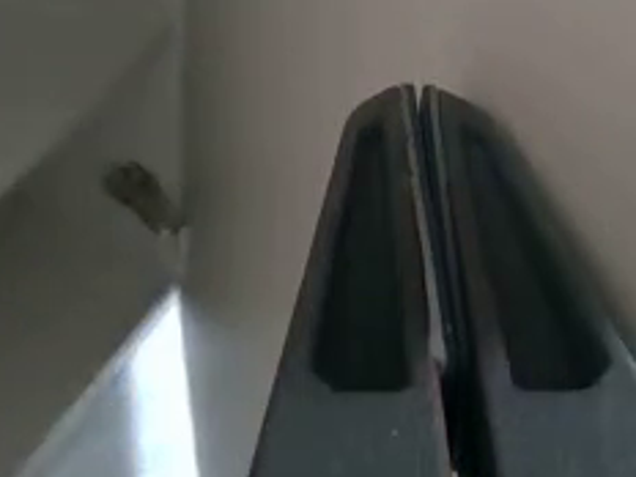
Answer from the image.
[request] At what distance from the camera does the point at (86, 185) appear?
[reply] 25 inches
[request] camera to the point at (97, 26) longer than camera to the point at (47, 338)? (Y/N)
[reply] N
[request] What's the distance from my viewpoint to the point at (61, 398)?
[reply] 26 inches
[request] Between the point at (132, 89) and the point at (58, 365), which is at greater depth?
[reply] the point at (58, 365)
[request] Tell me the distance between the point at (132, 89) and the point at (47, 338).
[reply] 10 inches
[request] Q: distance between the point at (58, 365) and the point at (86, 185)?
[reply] 5 inches
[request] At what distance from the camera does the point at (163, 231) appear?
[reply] 25 inches
